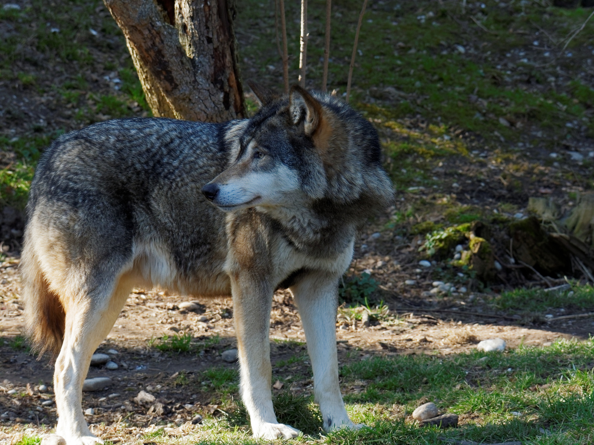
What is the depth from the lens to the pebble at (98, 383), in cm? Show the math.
Edge pixels: (82, 386), (111, 381)
True span across the line of sight ≈ 23.1 cm
Span in the image = √((111 − 82)² + (386 − 381)²) = 29 px
Focal length ≈ 1150 px
Depth = focal length × true span / span in the image = 1150 × 23.1 / 29 = 916.0 cm
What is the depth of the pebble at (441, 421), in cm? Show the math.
Edge pixels: (420, 423), (458, 419)
True span across the line of sight ≈ 23.8 cm
Span in the image = √((458 − 420)² + (423 − 419)²) = 38 px
Depth = focal length × true span / span in the image = 1150 × 23.8 / 38 = 720.3 cm
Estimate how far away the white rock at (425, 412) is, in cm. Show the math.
Edge pixels: (412, 416), (437, 408)
True span across the line of sight ≈ 17.2 cm
Span in the image = √((437 − 412)² + (416 − 408)²) = 26 px
Depth = focal length × true span / span in the image = 1150 × 17.2 / 26 = 760.8 cm
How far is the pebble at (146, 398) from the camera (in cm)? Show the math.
Edge pixels: (133, 398), (155, 398)
True span across the line of sight ≈ 16.7 cm
Span in the image = 155 − 133 = 22 px
Depth = focal length × true span / span in the image = 1150 × 16.7 / 22 = 873.0 cm
